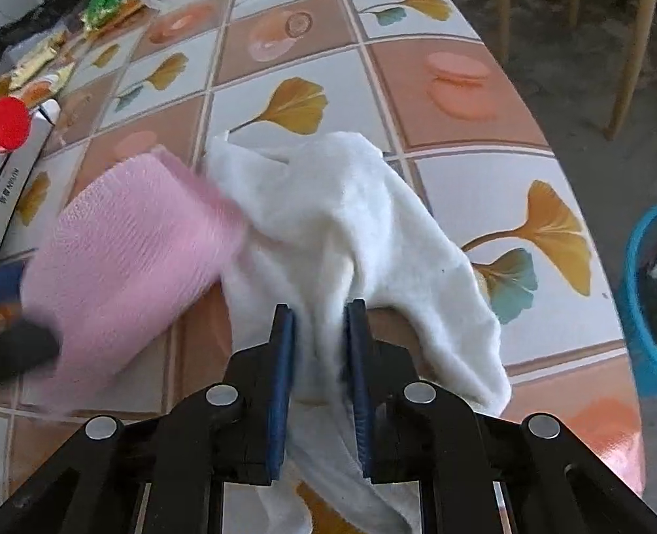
Operator: Depth to the spot at pixel x=457, y=76, please.
Robot: approximately 19 centimeters
Operator: Which of the spot at pixel x=150, y=370 and the spot at pixel x=489, y=375 is the camera farther from?
Robot: the spot at pixel x=150, y=370
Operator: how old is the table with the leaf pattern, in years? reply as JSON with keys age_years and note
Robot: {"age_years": null, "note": "can't tell the table's age from a photo"}
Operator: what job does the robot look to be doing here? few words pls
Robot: Handling or folding cloths
Operator: Tell me the distance from the viewpoint to the desk @ x=465, y=79.
Robot: approximately 19 centimeters
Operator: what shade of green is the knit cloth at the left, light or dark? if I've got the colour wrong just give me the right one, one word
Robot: Pink
